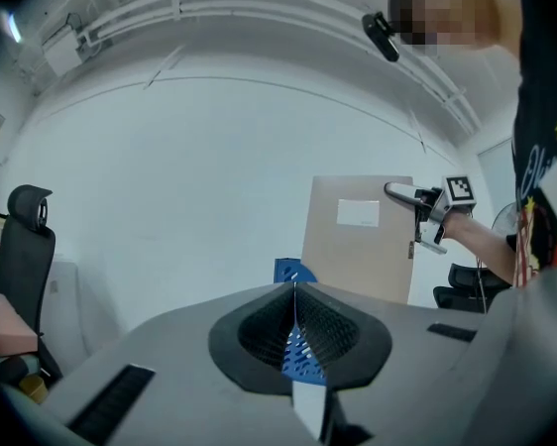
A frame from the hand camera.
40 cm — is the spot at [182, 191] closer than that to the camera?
No.
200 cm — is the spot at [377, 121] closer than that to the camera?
Yes.
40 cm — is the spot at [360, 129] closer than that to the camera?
No.
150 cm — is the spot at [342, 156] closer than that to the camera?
Yes.
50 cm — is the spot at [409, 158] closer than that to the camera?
No.
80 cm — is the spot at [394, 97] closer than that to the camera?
No.
